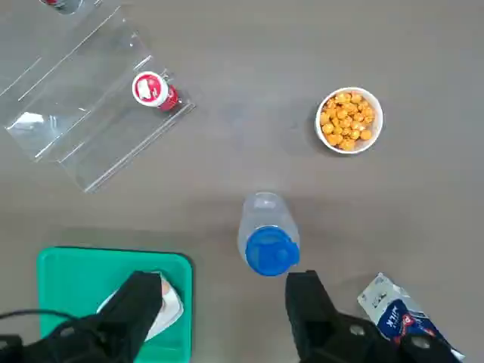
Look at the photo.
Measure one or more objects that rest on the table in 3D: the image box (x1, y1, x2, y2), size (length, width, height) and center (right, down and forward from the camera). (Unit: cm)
- clear bottle with blue lid: [237, 192, 299, 276]; [7.8, 6.7, 24.8]; [3.8, 6.7, 48.4] cm

